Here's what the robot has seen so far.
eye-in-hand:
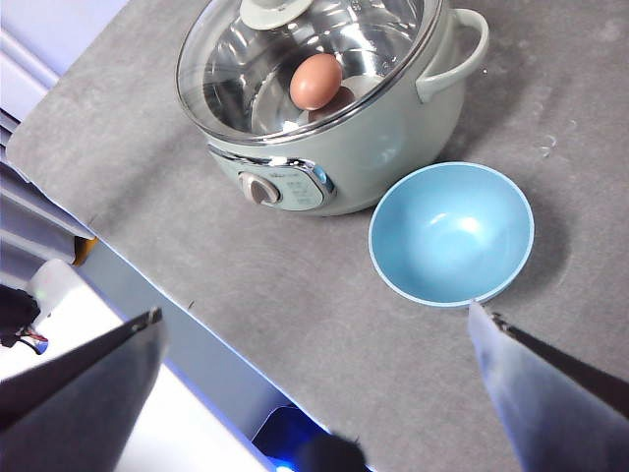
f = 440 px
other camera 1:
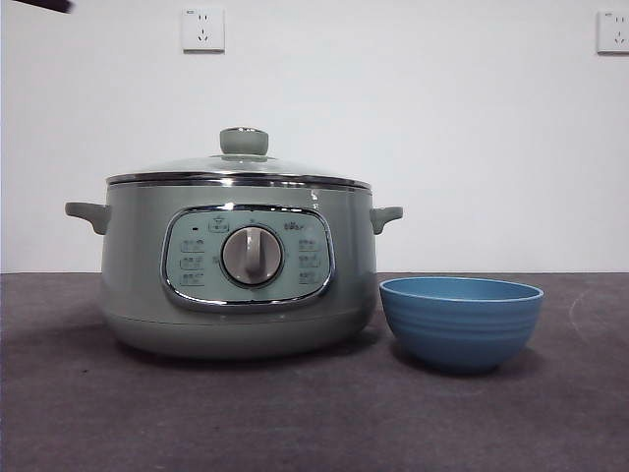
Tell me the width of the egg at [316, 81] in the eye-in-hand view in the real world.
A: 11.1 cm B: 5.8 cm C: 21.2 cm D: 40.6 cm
B
